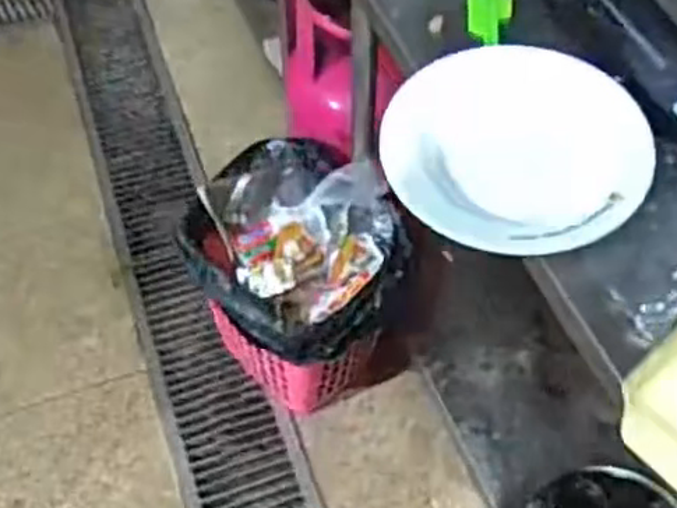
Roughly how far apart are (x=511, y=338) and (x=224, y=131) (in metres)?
0.928

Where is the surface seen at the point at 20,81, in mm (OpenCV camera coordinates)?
(-780, -423, 2140)

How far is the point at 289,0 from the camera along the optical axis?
1.515 metres

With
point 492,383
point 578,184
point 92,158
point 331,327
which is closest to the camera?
point 578,184

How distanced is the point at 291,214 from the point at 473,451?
0.486 meters

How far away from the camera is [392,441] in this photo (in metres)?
1.571

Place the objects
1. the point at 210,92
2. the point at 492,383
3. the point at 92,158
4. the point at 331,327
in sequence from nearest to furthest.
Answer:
the point at 331,327 < the point at 492,383 < the point at 92,158 < the point at 210,92

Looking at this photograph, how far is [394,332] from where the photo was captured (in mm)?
1588

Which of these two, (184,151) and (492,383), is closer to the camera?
(492,383)

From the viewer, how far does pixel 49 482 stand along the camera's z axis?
1.542 metres

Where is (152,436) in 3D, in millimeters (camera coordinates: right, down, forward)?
(-336, 329, 1583)

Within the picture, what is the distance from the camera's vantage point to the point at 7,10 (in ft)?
7.344

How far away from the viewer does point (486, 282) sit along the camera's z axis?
1.508 m

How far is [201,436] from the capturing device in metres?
1.620

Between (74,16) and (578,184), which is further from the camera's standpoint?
(74,16)

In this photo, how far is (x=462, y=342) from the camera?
149.8cm

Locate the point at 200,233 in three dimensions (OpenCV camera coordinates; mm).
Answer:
(-217, -32, 1375)

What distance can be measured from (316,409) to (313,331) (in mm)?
322

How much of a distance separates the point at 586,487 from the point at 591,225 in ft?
2.166

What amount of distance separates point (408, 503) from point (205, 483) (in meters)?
0.363

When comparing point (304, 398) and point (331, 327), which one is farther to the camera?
point (304, 398)

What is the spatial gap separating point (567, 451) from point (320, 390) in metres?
0.447

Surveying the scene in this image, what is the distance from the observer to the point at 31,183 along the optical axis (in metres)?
1.957
